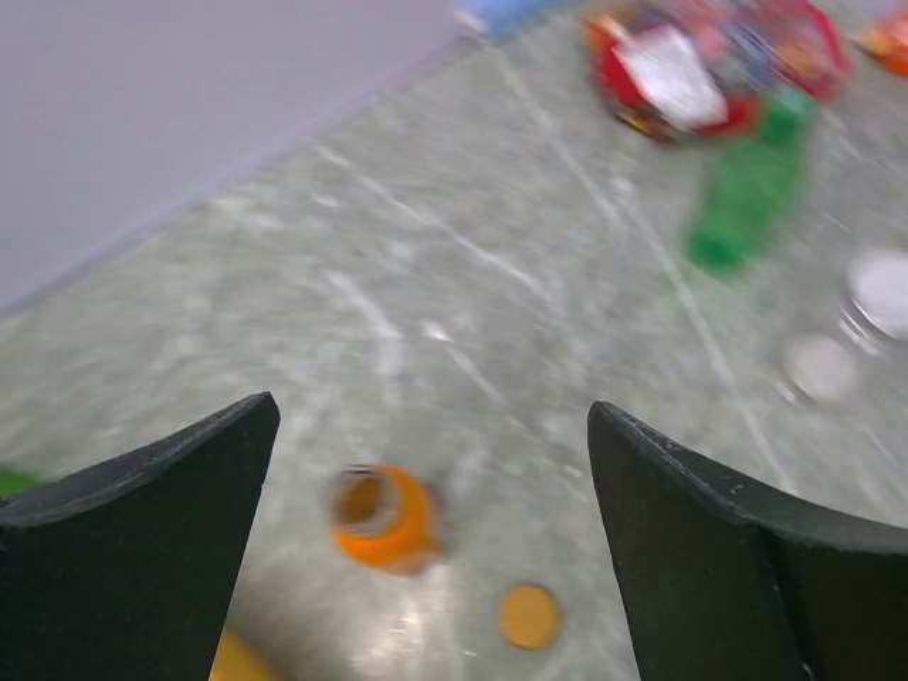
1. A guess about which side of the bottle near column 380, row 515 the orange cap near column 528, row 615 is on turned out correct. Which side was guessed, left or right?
right
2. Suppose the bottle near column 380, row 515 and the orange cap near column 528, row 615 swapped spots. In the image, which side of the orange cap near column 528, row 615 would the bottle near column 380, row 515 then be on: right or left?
right
